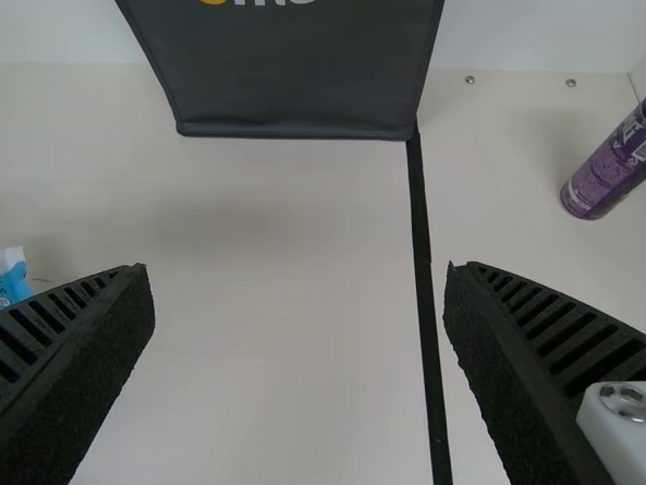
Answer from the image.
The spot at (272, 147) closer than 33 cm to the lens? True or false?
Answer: false
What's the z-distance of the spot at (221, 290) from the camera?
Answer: around 45.4 cm
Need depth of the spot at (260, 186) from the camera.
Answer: around 51.0 cm
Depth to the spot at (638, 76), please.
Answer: around 58.0 cm
